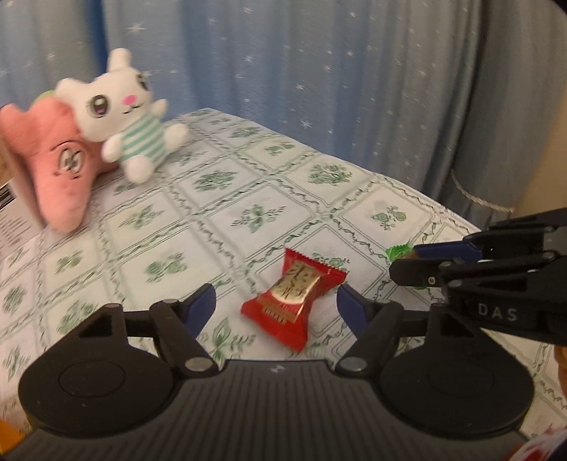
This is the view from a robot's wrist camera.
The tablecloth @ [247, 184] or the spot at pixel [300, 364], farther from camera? Comparing the spot at pixel [300, 364] and the tablecloth @ [247, 184], the more distant object is the tablecloth @ [247, 184].
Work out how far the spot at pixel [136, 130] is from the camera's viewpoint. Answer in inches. The depth of the spot at pixel [136, 130] is 11.5 inches.
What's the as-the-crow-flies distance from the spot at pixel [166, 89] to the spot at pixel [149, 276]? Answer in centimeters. The estimated distance from the spot at pixel [149, 276] to the spot at pixel [166, 89] is 42.4 centimeters.
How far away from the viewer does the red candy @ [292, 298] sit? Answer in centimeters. Looking through the camera, the red candy @ [292, 298] is about 16.8 centimeters away.
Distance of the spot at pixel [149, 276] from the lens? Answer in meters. The spot at pixel [149, 276] lies at roughly 0.213 meters from the camera.
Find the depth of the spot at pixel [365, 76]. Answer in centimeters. In camera coordinates, the spot at pixel [365, 76] has a depth of 72.8 centimeters.
